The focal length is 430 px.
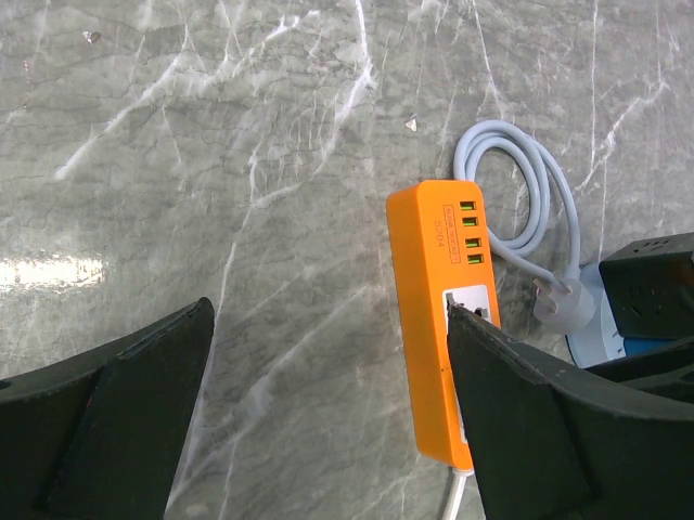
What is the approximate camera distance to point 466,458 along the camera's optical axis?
22.5 cm

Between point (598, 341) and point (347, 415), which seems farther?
point (598, 341)

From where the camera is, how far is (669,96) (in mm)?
455

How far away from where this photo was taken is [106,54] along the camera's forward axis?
0.622ft

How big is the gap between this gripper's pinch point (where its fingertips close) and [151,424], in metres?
0.066

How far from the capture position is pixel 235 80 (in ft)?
0.715

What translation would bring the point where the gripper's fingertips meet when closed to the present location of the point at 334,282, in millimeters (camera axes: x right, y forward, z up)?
(0, 84, 7)

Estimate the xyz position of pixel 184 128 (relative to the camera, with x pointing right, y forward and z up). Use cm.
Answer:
(-7.7, 20.3, 6.5)

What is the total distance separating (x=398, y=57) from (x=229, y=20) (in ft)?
0.358

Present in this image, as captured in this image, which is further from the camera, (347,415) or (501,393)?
(347,415)

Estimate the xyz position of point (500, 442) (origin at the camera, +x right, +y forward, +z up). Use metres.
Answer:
(0.036, 0.098, -0.042)

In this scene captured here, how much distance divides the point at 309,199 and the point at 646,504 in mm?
197

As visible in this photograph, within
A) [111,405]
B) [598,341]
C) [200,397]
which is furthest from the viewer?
[598,341]

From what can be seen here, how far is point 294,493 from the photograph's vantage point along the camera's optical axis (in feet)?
0.688

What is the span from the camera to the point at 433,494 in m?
0.250

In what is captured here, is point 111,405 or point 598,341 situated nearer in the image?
point 111,405

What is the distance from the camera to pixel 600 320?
301 mm

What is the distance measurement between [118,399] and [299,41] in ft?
0.709

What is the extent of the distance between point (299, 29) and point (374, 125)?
0.223 feet

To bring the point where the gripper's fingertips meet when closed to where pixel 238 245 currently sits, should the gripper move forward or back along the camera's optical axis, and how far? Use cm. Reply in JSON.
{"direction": "forward", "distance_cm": 6.0}

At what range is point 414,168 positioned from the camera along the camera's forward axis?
0.883ft

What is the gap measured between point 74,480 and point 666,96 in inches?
23.03

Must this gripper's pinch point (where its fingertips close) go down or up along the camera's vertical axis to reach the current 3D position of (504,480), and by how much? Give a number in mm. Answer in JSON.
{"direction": "down", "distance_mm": 32}

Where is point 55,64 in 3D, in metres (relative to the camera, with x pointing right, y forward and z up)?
(-0.124, 0.179, 0.085)

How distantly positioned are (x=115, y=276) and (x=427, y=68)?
0.230 m

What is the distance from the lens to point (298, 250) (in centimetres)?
22.5

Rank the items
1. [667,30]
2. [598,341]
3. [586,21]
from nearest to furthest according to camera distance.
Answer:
[598,341], [586,21], [667,30]
